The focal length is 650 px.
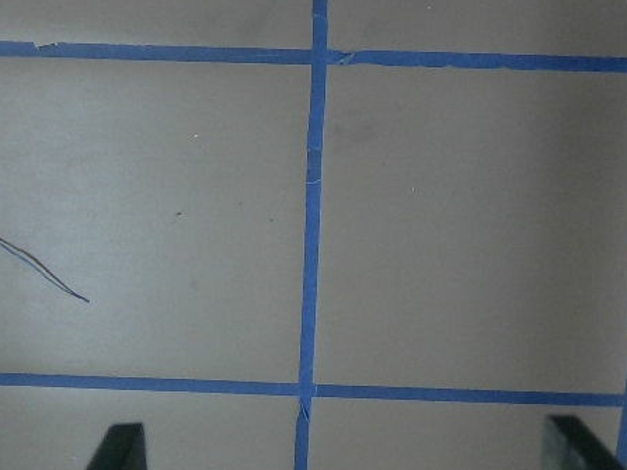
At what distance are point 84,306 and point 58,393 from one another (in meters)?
0.072

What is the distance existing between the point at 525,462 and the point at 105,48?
0.426m

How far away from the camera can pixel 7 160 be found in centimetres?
44.1

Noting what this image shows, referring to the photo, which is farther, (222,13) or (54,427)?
(54,427)

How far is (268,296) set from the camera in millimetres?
468

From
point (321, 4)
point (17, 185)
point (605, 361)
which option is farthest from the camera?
point (605, 361)

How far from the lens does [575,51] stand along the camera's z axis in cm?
42.7

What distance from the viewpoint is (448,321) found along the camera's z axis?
473 mm

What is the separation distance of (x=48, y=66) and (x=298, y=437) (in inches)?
12.58

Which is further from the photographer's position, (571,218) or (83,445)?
(83,445)

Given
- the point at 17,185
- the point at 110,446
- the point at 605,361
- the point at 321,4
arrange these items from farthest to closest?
the point at 605,361 → the point at 17,185 → the point at 321,4 → the point at 110,446

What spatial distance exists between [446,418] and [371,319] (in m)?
0.097

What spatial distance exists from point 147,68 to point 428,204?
0.213 meters

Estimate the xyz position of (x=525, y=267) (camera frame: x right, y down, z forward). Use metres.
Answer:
(0.149, 0.022, 0.464)

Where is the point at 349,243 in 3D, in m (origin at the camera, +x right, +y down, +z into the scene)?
(0.026, 0.006, 0.458)

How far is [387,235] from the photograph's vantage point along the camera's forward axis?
0.457m

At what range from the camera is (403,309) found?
1.544ft

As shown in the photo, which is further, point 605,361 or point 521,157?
point 605,361

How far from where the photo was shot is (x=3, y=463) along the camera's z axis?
0.499m

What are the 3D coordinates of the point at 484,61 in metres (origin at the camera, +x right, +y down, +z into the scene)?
(0.114, -0.116, 0.428)

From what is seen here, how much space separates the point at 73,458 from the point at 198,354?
0.129 metres

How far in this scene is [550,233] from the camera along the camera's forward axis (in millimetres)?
457

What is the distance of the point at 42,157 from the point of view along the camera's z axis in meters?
0.441
